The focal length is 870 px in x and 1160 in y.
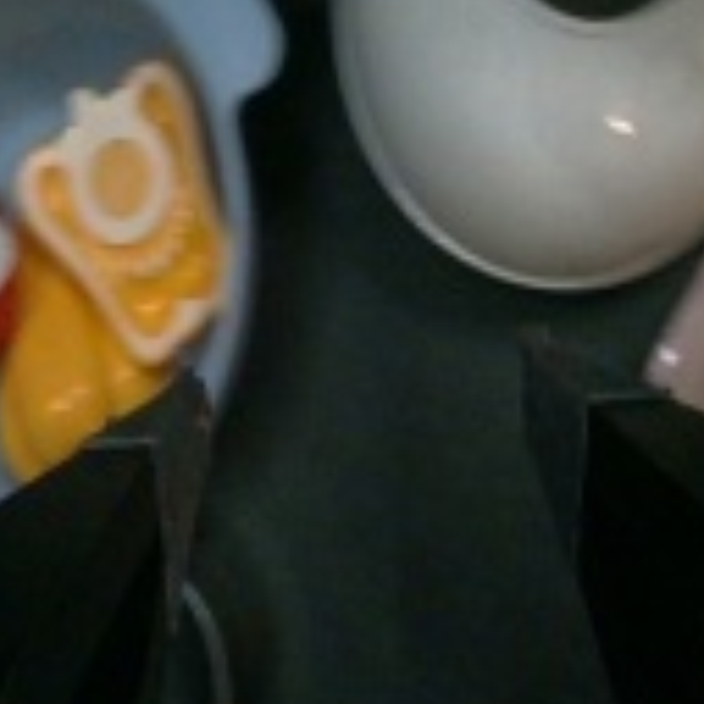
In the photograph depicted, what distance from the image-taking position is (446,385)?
0.239 m

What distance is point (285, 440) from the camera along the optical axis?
0.794 feet

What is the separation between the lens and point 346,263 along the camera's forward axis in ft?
0.797

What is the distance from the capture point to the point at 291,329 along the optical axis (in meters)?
0.243

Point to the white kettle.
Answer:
[568,19]

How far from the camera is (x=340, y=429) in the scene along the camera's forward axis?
0.790 feet

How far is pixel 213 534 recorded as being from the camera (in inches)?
9.54

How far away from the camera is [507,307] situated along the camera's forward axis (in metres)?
0.242

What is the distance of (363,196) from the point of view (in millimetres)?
244
